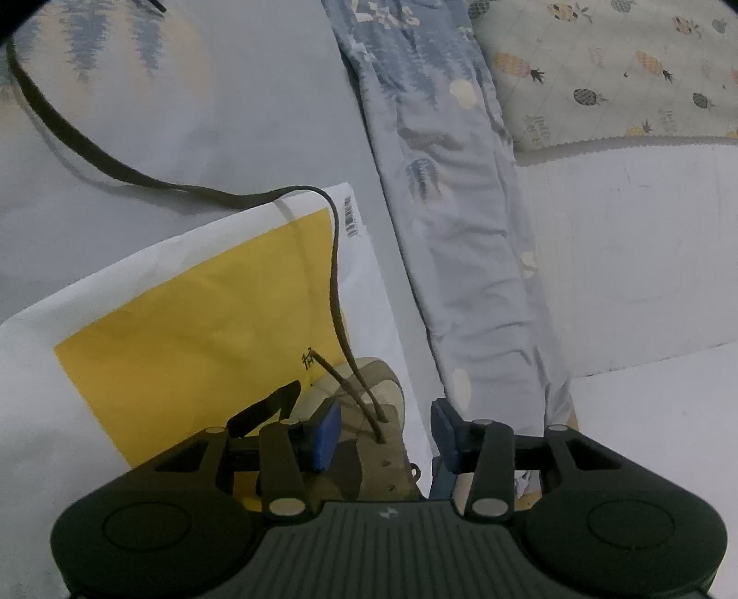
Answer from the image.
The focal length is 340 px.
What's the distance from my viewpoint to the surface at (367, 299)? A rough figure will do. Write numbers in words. three hundred millimetres
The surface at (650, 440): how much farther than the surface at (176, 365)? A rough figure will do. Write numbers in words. nine hundred five millimetres
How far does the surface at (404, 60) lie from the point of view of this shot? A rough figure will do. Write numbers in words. five hundred thirty-eight millimetres
